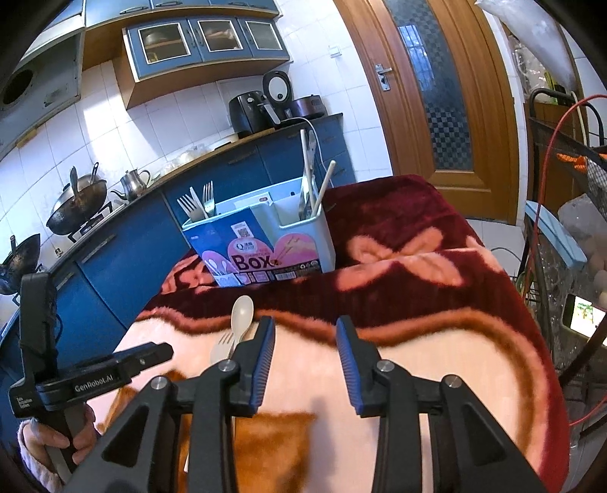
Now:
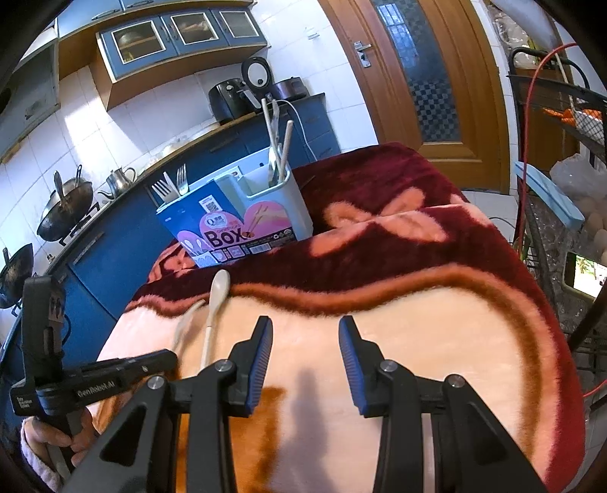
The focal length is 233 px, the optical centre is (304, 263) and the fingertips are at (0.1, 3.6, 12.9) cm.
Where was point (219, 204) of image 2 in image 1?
[252, 231]
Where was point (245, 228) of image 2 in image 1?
[274, 256]
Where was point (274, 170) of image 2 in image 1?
[306, 201]
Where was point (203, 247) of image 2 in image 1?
[228, 268]
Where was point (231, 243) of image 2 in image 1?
[258, 268]
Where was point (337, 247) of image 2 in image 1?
[363, 284]
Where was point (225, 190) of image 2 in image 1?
[259, 219]
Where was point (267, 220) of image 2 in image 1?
[296, 250]
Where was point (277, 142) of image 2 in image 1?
[311, 174]
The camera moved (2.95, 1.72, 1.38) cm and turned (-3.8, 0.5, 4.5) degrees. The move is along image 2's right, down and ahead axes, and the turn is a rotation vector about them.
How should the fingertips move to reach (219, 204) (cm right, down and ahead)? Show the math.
Match in image 1: (252, 231)
Lens distortion: too large to triangulate
Depth by eye ≈ 24.3 cm
Right of the camera ≈ -9.4 cm
Down from the camera ≈ -6.6 cm
From the fingertips = (right, down, depth) - fingertips = (-9.4, -6.6, 24.3) - (0.1, 3.6, 12.9) = (-9.5, -10.2, 11.4) cm
Between the fingers? no
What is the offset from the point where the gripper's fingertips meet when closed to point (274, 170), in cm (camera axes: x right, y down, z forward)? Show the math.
Match in image 1: (306, 201)
Lens distortion: too large to triangulate
Depth by eye ≈ 26.8 cm
Right of the camera ≈ -3.6 cm
Down from the camera ≈ -11.5 cm
From the fingertips = (right, down, depth) - fingertips = (-3.6, -11.5, 26.8) - (0.1, 3.6, 12.9) = (-3.7, -15.1, 13.9) cm
Between the fingers? no
